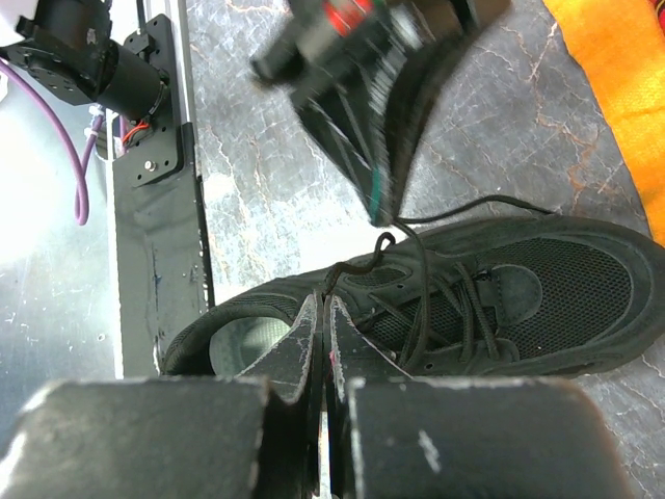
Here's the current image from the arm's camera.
**How far laterally do the gripper fingers have to travel to be aligned with the shoe at pixel [553, 293]? Measure in millimetres.**
Right by 106mm

**With 40mm more along my pointing direction, would I still be short of the shoe at pixel [553, 293]? Write 1 for yes and 0 for no.**
0

